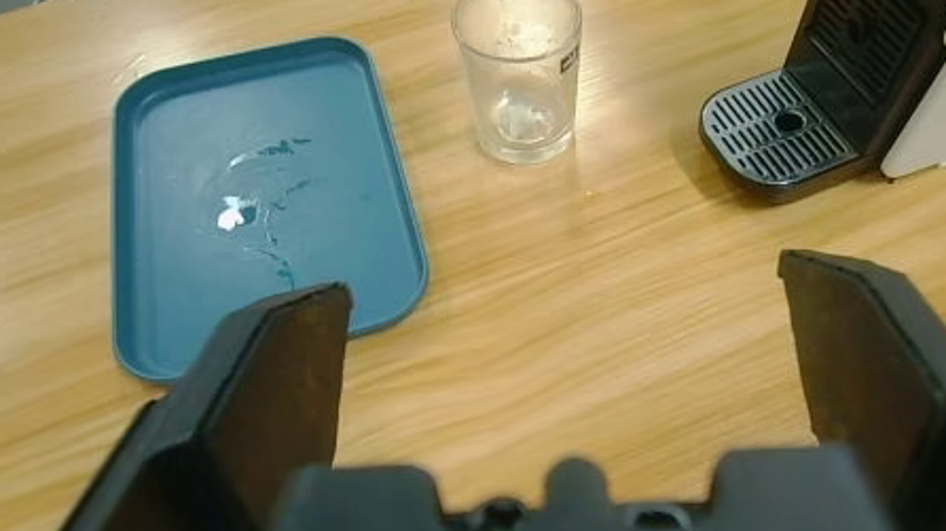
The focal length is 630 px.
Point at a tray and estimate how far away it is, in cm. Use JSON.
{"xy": [259, 185], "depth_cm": 39.5}
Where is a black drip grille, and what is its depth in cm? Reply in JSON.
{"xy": [866, 26], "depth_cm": 33.3}
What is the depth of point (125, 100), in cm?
41.6
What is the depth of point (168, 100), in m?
0.426
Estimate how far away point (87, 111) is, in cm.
42.2
